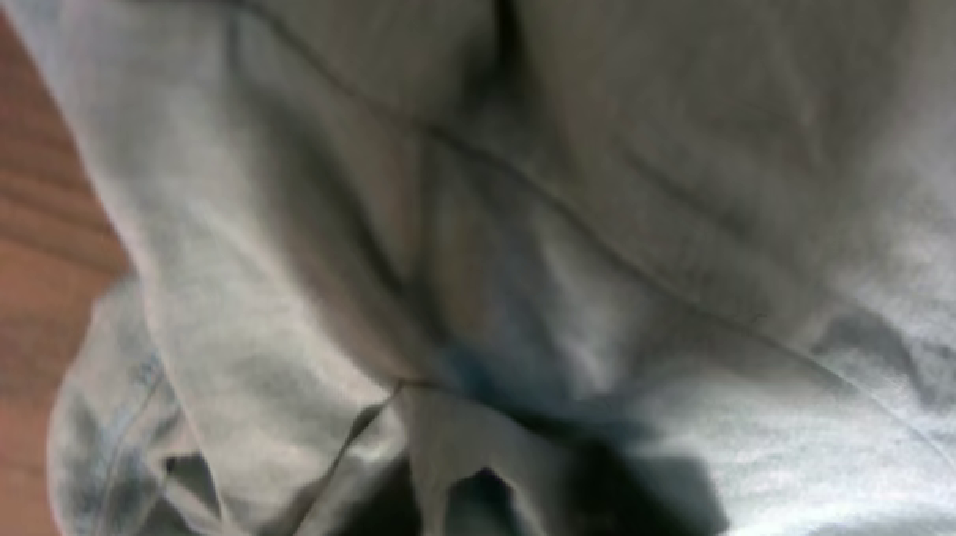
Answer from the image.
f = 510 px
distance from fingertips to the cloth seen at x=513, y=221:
4.6 centimeters
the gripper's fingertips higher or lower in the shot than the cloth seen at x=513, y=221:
lower
